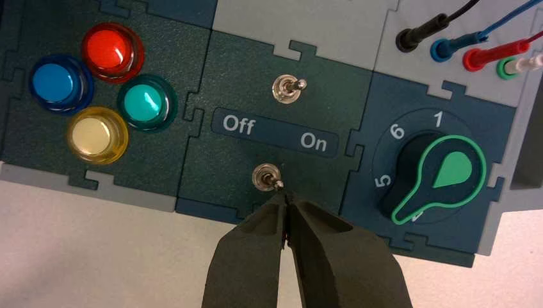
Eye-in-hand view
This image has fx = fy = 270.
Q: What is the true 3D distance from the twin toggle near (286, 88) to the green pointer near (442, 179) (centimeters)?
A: 10.2 centimeters
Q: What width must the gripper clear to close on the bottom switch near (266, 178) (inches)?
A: 0.7 inches
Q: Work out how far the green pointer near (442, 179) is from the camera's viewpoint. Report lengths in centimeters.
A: 15.2 centimeters
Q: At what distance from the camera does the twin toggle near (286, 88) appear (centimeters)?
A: 15.8 centimeters
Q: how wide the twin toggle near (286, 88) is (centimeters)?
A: 1.7 centimeters
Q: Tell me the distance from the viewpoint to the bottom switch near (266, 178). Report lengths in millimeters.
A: 164 millimeters
